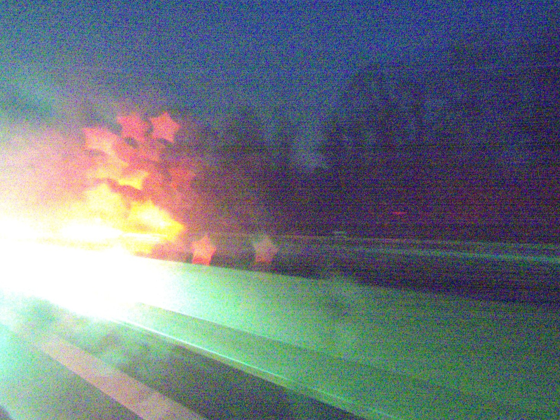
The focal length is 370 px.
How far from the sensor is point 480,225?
111 ft

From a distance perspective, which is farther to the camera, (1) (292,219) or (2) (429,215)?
(1) (292,219)

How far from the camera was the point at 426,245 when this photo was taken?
32506 mm

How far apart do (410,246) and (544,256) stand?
956 cm

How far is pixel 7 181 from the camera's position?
417cm

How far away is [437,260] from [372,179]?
72.8 ft

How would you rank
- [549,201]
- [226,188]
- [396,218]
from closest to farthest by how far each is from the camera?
[549,201]
[396,218]
[226,188]

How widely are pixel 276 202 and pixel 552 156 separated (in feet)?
101

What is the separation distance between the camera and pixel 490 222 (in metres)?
34.5

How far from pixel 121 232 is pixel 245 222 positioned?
33.7 meters

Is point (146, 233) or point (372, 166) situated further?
point (372, 166)

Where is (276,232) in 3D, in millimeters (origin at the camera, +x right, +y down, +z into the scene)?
(-405, 2716, 46557)

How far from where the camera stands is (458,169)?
3946 cm

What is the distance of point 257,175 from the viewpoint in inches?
2820

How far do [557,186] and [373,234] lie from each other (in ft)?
57.0

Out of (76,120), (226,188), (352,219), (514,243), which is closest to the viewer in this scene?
(76,120)

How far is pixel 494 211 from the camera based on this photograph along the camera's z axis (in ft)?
116

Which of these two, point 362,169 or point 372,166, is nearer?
point 372,166

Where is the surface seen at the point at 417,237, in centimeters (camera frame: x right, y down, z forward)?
(1332, 257, 3630)

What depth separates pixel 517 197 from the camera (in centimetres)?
3540

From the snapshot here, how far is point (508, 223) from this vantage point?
33.3 m

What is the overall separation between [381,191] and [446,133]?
29.5 ft

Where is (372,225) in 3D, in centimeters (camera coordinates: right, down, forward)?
(1006, 169, 4070)
